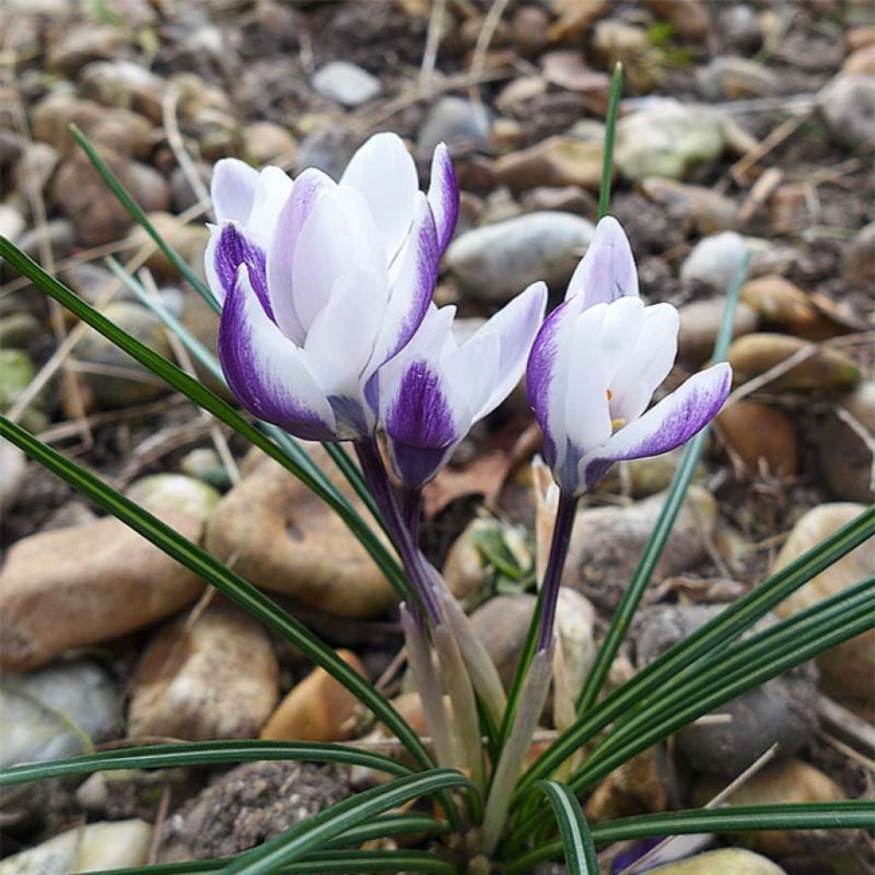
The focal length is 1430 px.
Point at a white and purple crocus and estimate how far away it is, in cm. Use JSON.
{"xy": [325, 281], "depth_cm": 17.0}
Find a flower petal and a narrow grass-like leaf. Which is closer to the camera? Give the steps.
Flower petal: at (269, 367), depth ≈ 16.7 cm
Narrow grass-like leaf: at (660, 525), depth ≈ 22.1 cm
Depths: 16.7 < 22.1
Closer: flower petal
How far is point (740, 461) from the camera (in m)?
0.314
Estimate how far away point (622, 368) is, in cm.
17.6
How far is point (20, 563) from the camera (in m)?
0.274
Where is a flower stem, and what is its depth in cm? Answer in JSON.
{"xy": [554, 568], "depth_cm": 19.1}
